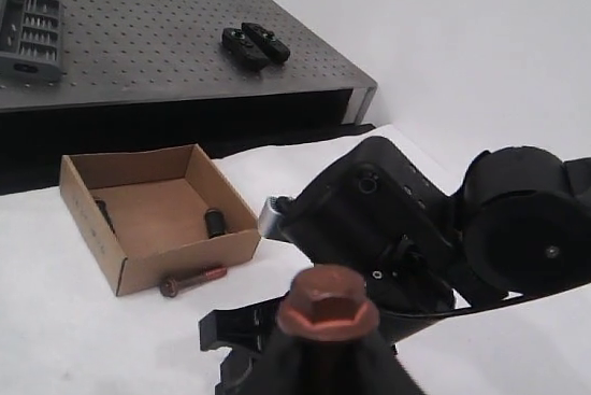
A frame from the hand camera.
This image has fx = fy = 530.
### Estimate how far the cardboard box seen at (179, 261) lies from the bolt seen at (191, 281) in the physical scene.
~2.9 cm

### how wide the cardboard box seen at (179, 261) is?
~16.5 cm

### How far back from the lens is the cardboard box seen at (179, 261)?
~49.9 cm

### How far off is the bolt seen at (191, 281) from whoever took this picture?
~51.7 cm

